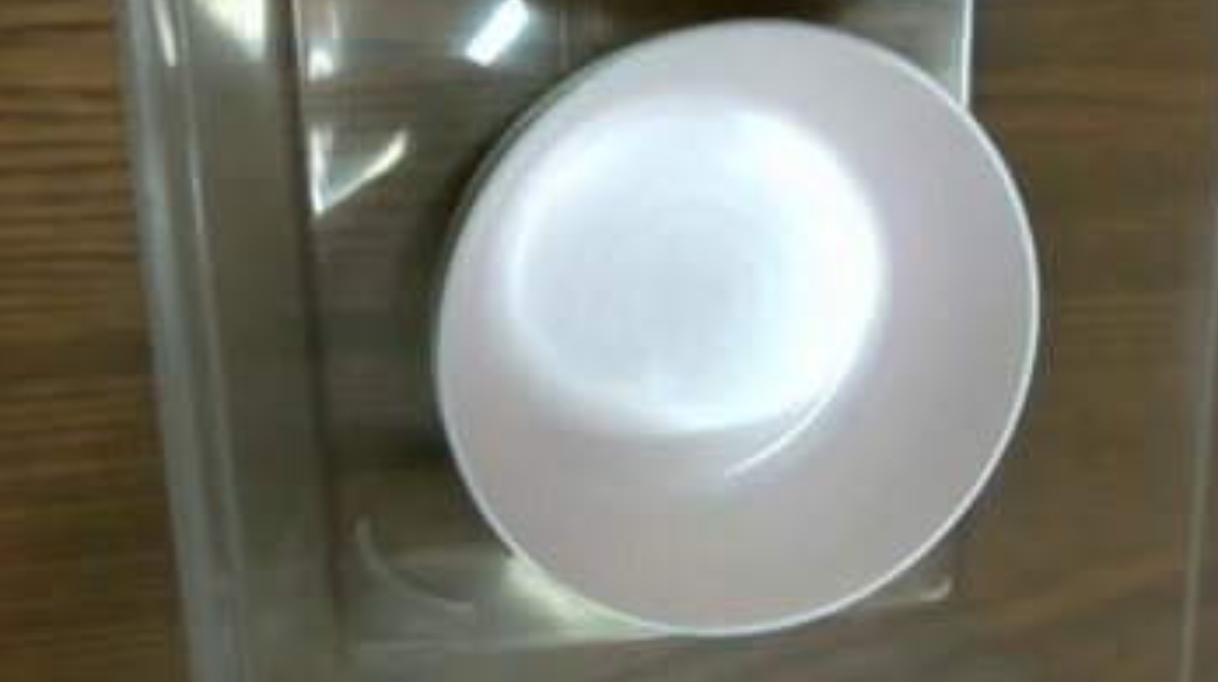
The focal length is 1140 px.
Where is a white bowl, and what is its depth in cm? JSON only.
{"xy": [740, 313], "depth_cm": 25.6}
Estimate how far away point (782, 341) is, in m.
0.259
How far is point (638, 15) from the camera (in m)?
0.261
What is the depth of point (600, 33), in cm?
26.1
